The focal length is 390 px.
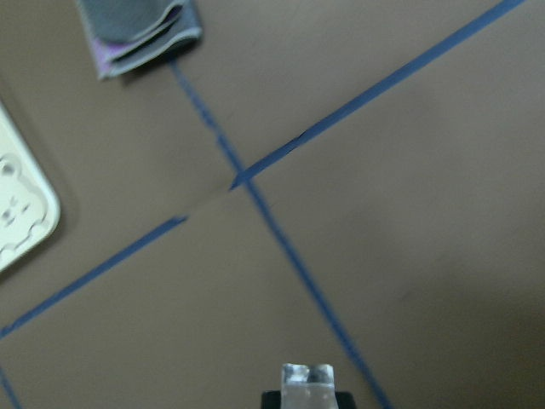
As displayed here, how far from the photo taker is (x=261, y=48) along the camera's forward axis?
1.209 feet

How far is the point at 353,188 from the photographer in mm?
356

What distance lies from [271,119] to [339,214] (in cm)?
10.9

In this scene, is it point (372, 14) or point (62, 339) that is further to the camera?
point (62, 339)

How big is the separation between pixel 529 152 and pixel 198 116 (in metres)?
0.293

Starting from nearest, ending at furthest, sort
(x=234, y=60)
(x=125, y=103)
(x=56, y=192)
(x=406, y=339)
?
(x=406, y=339) < (x=234, y=60) < (x=125, y=103) < (x=56, y=192)

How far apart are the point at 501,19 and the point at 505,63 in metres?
0.036

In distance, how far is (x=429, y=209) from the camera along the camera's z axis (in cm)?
34.1

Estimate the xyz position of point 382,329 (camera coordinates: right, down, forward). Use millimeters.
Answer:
(99, 114, 357)

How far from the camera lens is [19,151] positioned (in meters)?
0.440

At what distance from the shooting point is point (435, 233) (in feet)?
1.118

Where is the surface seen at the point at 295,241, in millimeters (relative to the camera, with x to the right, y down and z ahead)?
(21, 36, 371)

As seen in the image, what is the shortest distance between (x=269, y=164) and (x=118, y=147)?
164 millimetres

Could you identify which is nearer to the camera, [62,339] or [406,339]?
[406,339]

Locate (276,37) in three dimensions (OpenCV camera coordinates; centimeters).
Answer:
(0.3, -15.4, 36.5)

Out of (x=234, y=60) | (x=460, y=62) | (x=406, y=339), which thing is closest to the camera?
(x=460, y=62)

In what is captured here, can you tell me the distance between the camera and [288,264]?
0.375 meters

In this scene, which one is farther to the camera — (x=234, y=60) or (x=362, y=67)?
(x=234, y=60)

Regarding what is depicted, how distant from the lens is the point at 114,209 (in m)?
0.417

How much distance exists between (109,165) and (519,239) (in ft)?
1.293

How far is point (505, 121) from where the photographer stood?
32.3 cm

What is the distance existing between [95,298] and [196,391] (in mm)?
147

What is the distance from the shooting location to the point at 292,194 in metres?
0.369
